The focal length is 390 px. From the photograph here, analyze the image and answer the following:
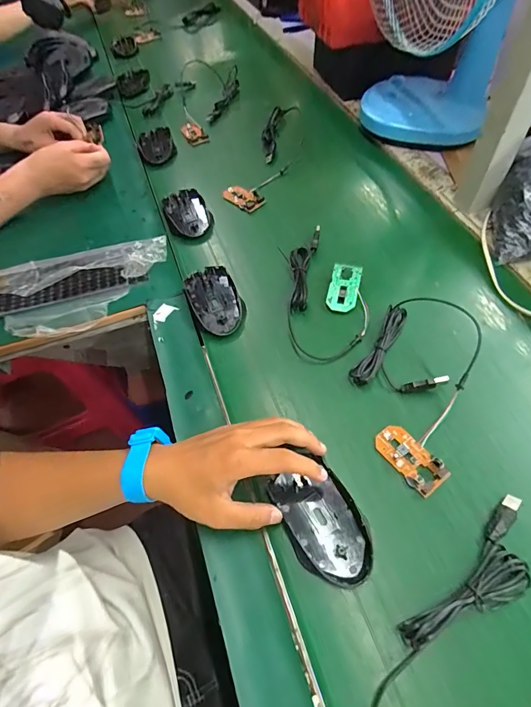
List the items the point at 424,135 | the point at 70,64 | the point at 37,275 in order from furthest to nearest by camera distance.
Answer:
1. the point at 70,64
2. the point at 424,135
3. the point at 37,275

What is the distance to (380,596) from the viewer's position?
31.6 centimetres

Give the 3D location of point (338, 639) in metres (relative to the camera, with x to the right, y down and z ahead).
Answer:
(0.057, 0.224, 0.307)

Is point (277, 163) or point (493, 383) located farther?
point (277, 163)

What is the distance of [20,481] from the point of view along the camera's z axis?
361 millimetres

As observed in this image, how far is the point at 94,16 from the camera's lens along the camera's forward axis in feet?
3.827

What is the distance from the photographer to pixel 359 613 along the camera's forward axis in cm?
31.2

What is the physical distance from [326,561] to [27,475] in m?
0.282

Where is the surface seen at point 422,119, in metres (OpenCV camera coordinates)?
(0.269, -0.402, 0.673)

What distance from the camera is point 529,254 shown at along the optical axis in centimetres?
50.7

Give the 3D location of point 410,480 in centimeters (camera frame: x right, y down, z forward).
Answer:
(13.4, 11.7, 36.4)

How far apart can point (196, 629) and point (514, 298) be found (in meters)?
0.541

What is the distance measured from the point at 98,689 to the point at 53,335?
0.368m

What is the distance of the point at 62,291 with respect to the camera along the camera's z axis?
52.0 centimetres

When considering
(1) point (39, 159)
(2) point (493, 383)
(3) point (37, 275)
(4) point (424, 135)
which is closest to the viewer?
(2) point (493, 383)

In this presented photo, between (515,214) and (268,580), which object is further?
(515,214)

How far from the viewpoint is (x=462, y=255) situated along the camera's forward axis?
1.764ft

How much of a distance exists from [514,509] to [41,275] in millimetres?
604

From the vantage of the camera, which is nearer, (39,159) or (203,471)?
(203,471)

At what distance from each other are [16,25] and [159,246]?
2.627 feet

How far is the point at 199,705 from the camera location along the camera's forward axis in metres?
0.404

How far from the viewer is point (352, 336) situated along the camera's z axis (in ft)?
1.508

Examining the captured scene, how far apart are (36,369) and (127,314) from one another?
1.744 ft
